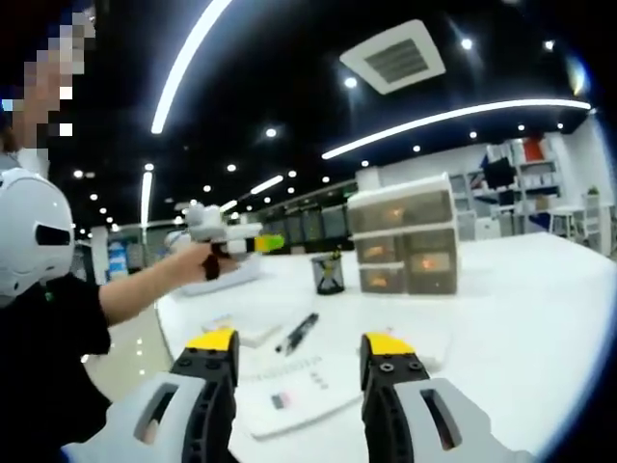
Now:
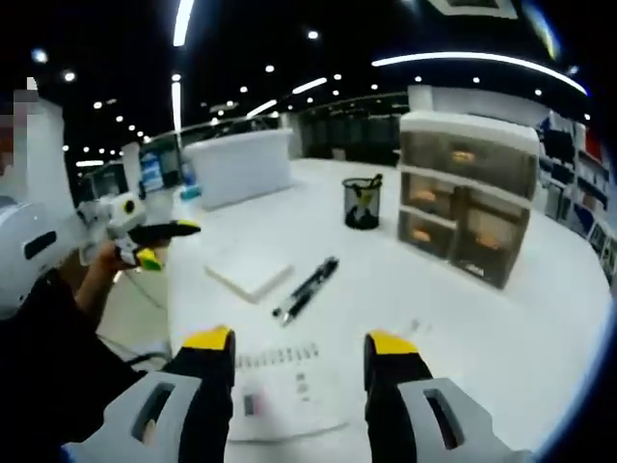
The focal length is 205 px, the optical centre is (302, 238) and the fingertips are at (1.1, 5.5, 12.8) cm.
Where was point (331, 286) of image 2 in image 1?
[317, 329]
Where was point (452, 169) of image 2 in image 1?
[391, 224]
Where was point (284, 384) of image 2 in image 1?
[301, 382]
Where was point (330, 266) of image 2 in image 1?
[312, 318]
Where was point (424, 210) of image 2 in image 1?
[377, 262]
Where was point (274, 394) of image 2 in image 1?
[295, 389]
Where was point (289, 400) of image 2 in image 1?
[308, 391]
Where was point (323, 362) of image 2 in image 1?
[328, 363]
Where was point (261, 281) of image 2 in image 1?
[260, 331]
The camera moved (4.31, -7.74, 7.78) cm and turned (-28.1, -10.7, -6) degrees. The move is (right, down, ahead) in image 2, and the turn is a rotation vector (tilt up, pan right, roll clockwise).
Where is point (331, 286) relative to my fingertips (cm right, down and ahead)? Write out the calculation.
Same point in image 1: (317, 329)
Lens distortion: too large to triangulate
Estimated depth ≈ 27.9 cm
Right of the camera ≈ 4.1 cm
Down from the camera ≈ 6.7 cm
From the fingertips = (right, down, depth) − fingertips = (4.1, 6.7, 27.9) − (1.1, 5.5, 12.8) = (3.0, 1.2, 15.1) cm
If I closed now, would that point be between the fingertips? no
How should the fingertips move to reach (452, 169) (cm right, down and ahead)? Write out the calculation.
Same point in image 1: (391, 224)
Lens distortion: too large to triangulate
Estimated depth ≈ 21.6 cm
Right of the camera ≈ 20.9 cm
Down from the camera ≈ -9.6 cm
From the fingertips = (right, down, depth) − fingertips = (20.9, -9.6, 21.6) − (1.1, 5.5, 12.8) = (19.8, -15.1, 8.8) cm
If I closed now, would that point be between the fingertips? no
